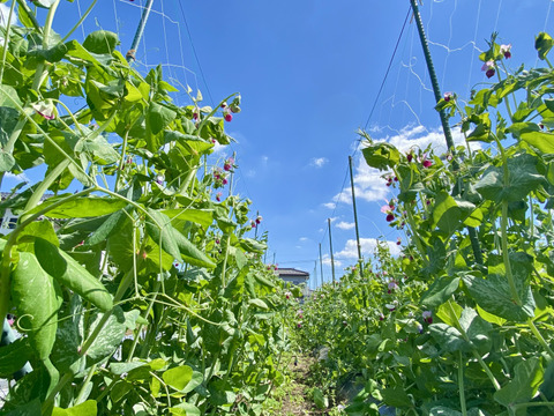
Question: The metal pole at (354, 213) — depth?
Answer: Approximately 321.7 centimeters

